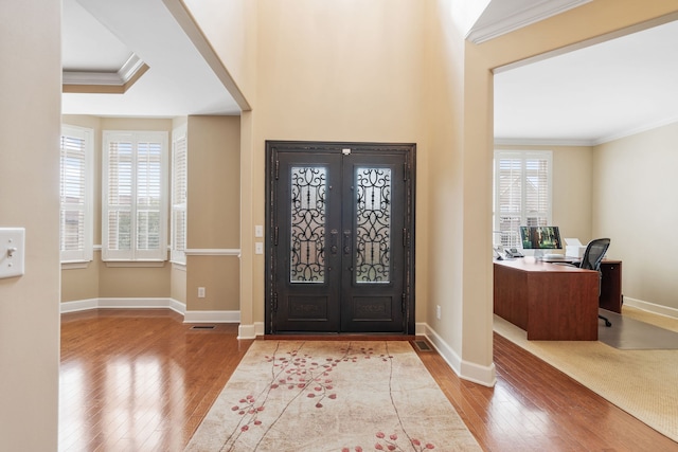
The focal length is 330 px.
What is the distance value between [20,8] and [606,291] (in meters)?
6.75

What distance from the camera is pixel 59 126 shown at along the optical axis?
37.9 inches

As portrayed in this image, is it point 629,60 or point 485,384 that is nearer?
point 485,384

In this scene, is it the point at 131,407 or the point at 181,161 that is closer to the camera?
the point at 131,407

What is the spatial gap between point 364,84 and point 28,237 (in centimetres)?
368

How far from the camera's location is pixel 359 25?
12.9ft

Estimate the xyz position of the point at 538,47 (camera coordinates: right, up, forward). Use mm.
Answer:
(1511, 1354, 2531)

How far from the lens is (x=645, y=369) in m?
3.05

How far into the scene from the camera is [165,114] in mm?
4441

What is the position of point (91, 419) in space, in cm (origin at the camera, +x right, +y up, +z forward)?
(-167, -131, 226)

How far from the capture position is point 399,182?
394 cm

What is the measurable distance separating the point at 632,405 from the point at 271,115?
13.7ft

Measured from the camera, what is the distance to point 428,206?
3893 mm

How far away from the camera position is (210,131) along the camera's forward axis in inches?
173

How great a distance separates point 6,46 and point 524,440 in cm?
290

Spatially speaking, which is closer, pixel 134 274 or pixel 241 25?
pixel 241 25

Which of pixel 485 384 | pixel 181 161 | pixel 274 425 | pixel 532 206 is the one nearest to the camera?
pixel 274 425

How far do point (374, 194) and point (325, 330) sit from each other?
1702 millimetres

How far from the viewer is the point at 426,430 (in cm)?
213

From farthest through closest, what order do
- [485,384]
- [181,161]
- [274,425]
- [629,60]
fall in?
[181,161], [629,60], [485,384], [274,425]

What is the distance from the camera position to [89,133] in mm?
4922

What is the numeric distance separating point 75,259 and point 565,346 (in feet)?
21.0

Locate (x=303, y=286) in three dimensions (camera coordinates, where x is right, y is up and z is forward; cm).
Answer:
(-41, -71, 391)
